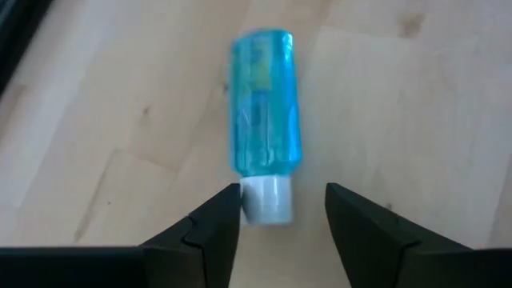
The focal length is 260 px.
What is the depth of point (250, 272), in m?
0.12
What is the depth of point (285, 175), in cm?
10.8
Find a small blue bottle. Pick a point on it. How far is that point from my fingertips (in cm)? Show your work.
Where the fingertips would meet: pixel (282, 191), depth ≈ 11.0 cm
Small blue bottle: pixel (264, 113), depth ≈ 10.9 cm
Forward = object depth − fingertip depth = 10.9 − 11.0 = -0.1 cm
Right of the fingertips ≈ -0.7 cm
Down from the fingertips ≈ -3.3 cm
Straight-line distance = √(forward² + right² + down²) = √((-0.1)² + (-0.7)² + (-3.3)²) = 3.4 cm
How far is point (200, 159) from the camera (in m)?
0.14
